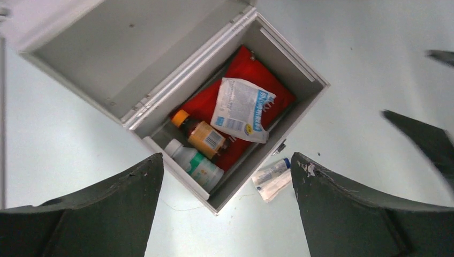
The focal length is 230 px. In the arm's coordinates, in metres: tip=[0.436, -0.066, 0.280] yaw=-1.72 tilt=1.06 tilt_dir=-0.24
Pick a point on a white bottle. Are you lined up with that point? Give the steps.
White bottle: pixel (204, 171)
Where the gripper would land if lowered vertically: (205, 166)
Gap right in the image ≈ -0.001 m
Gap up in the image ≈ -0.008 m
Image right, in the arm's axes = (cos(yaw), sin(yaw)) = (cos(-1.72), sin(-1.72)) = (-0.149, -0.989)
Image up, in the arm's axes = (-sin(yaw), cos(yaw)) = (0.989, -0.149)
Move = gap right · image right + gap up · image up = -0.001 · (-0.149, -0.989) + (-0.008) · (0.989, -0.149) = (-0.008, 0.002) m
Goal = tip + move = (0.436, -0.066) + (-0.008, 0.002) = (0.428, -0.064) m
Distance to move = √((-0.008)² + 0.002²) = 0.008 m
Lined up (within 0.02 m)? 0.008 < 0.02, so yes
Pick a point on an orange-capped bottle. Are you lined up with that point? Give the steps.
Orange-capped bottle: pixel (205, 138)
Where the gripper would land if lowered vertically: (205, 166)
Gap right in the image ≈ 0.001 m
Gap up in the image ≈ 0.043 m
Image right, in the arm's axes = (cos(yaw), sin(yaw)) = (cos(-1.72), sin(-1.72)) = (-0.149, -0.989)
Image up, in the arm's axes = (-sin(yaw), cos(yaw)) = (0.989, -0.149)
Move = gap right · image right + gap up · image up = 0.001 · (-0.149, -0.989) + 0.043 · (0.989, -0.149) = (0.042, -0.007) m
Goal = tip + move = (0.436, -0.066) + (0.042, -0.007) = (0.478, -0.073) m
Distance to move = √(0.042² + (-0.007)²) = 0.043 m
Lined up (within 0.02 m)? 0.043 ≥ 0.02, so no
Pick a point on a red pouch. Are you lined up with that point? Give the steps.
Red pouch: pixel (246, 69)
Where the gripper would land if lowered vertically: (205, 166)
Gap right in the image ≈ 0.068 m
Gap up in the image ≈ 0.163 m
Image right, in the arm's axes = (cos(yaw), sin(yaw)) = (cos(-1.72), sin(-1.72)) = (-0.149, -0.989)
Image up, in the arm's axes = (-sin(yaw), cos(yaw)) = (0.989, -0.149)
Move = gap right · image right + gap up · image up = 0.068 · (-0.149, -0.989) + 0.163 · (0.989, -0.149) = (0.151, -0.092) m
Goal = tip + move = (0.436, -0.066) + (0.151, -0.092) = (0.587, -0.158) m
Distance to move = √(0.151² + (-0.092)²) = 0.177 m
Lined up (within 0.02 m)? 0.177 ≥ 0.02, so no
